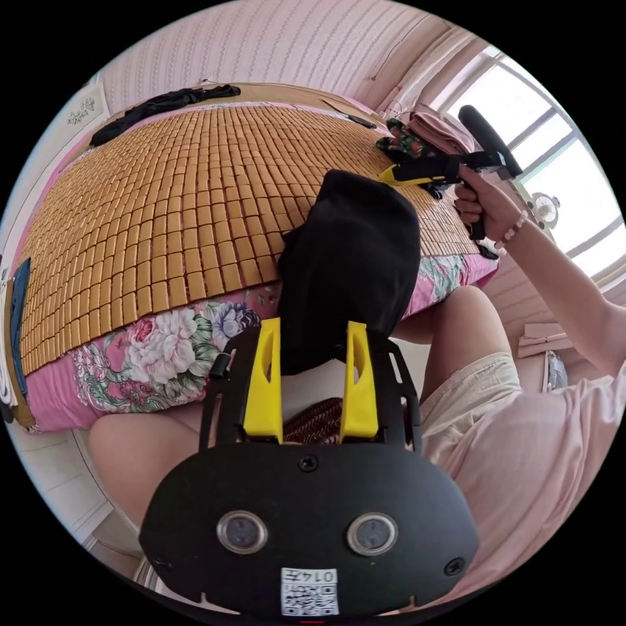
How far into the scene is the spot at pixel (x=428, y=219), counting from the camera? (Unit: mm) That's 440 mm.
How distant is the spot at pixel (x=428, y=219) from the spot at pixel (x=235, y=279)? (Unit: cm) Roughly 55.4 cm.
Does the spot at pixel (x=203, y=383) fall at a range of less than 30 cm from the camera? yep
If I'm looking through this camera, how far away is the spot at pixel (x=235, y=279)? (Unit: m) Roughly 0.217 m from the viewpoint.
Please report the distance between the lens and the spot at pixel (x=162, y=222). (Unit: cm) Approximately 19.4 cm.
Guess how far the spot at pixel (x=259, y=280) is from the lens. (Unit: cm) Looks like 22.7 cm.
